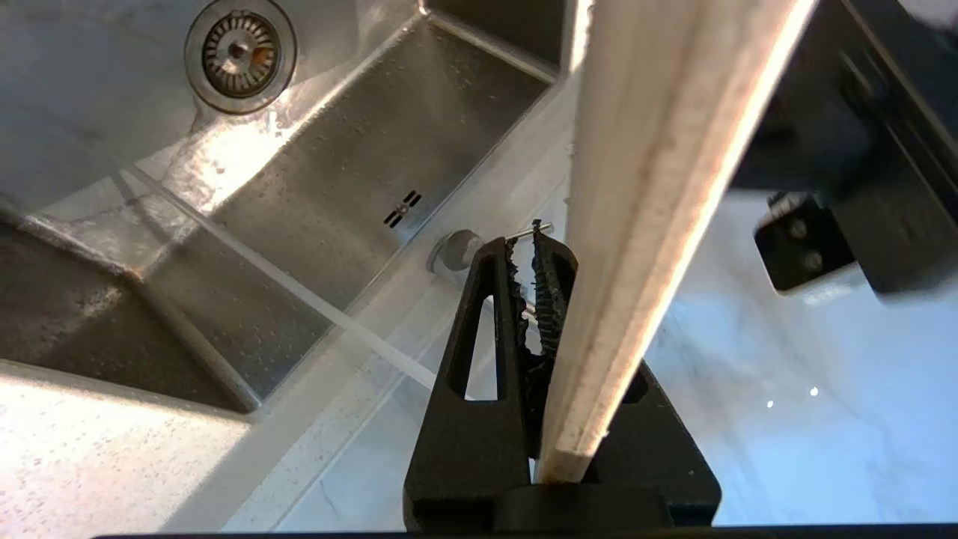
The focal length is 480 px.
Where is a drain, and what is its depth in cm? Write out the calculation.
Pixel: (241, 42)
Edge pixels: (184, 56), (294, 56)
Span in pixels = 294 - 184 = 110 px
Physical span: about 11.2 cm
Distance = focal length * physical span / span in pixels = 480 * 11.2 / 110 = 48.9 cm
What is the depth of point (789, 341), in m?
0.56
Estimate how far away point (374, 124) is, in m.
0.56
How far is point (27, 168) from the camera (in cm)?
38.5
